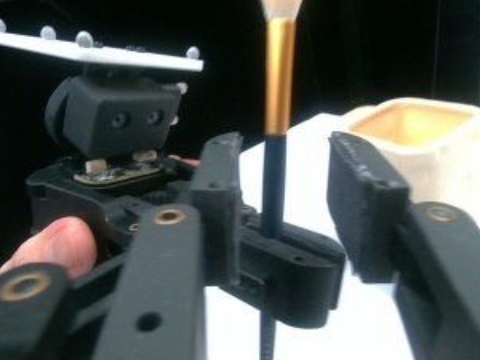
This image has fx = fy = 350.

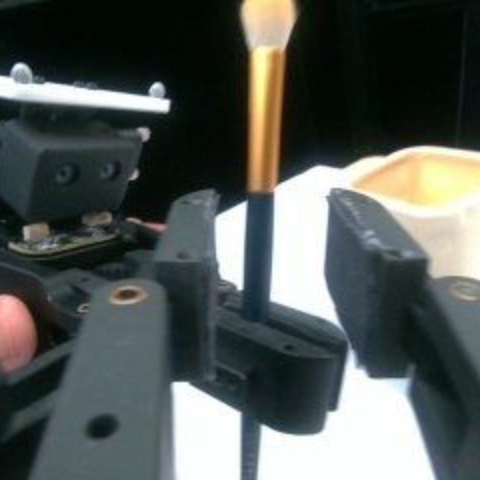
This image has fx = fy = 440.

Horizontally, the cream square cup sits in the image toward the right.
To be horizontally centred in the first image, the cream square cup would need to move left.
